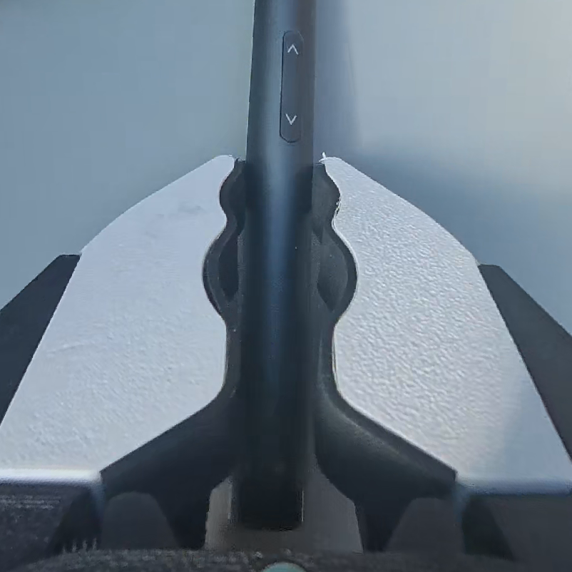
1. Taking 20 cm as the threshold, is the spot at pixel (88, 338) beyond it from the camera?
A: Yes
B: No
B
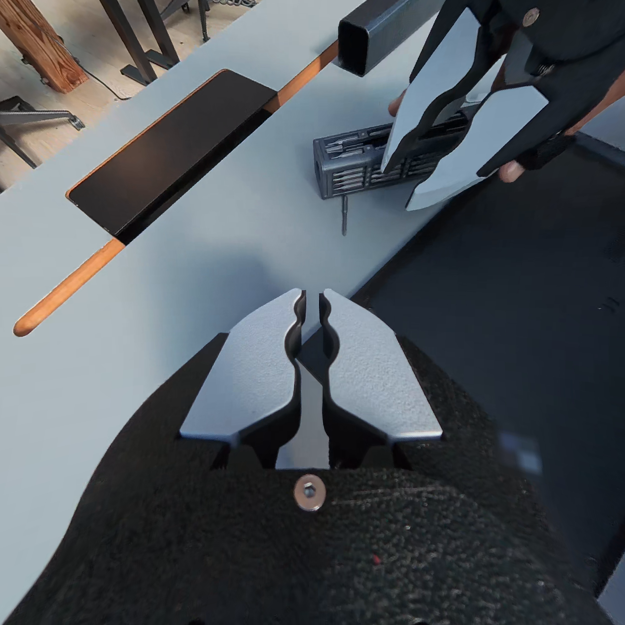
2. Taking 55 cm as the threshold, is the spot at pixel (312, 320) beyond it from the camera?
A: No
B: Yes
A
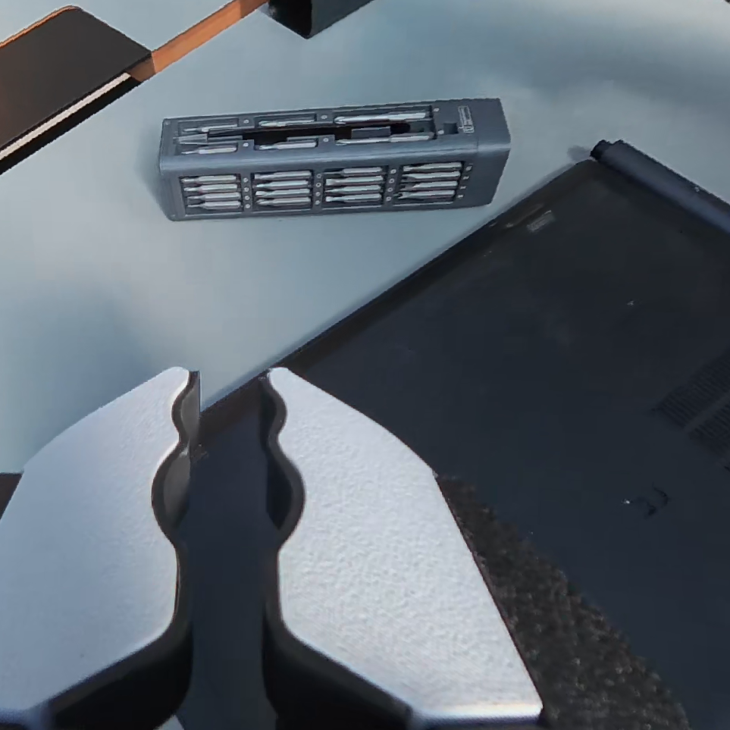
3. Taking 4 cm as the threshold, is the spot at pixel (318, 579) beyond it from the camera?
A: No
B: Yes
B
